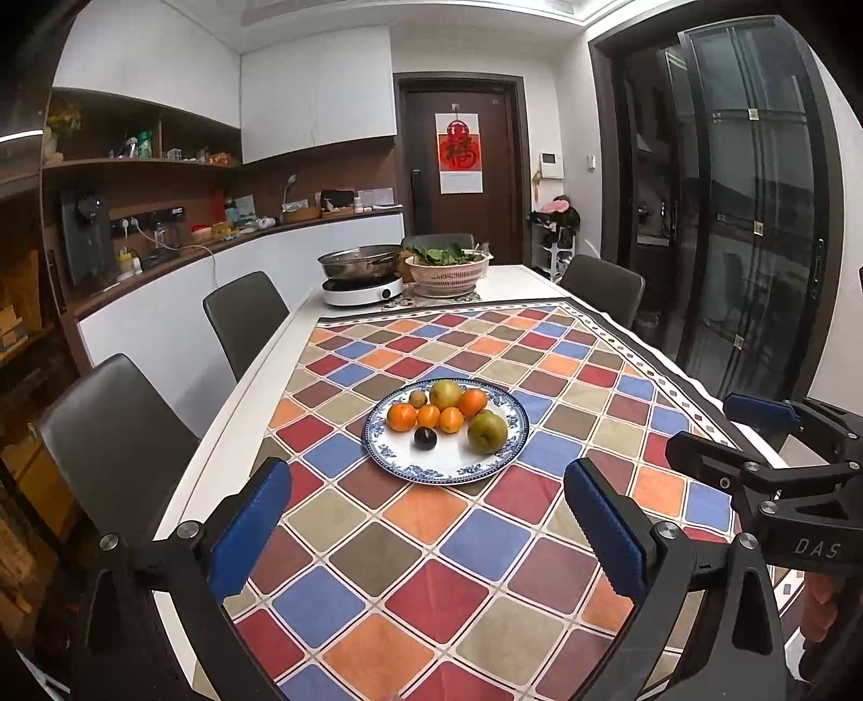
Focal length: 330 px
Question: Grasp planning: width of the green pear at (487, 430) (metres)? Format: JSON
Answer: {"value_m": 0.05}

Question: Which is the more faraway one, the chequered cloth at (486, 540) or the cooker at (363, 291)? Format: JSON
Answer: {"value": "cooker"}

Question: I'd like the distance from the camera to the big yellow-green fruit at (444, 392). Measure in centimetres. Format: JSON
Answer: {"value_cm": 45}

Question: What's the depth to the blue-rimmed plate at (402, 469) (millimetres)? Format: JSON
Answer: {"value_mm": 370}

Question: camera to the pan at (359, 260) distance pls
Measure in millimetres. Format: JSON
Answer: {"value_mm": 864}

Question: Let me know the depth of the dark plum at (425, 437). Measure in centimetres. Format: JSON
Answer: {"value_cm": 40}

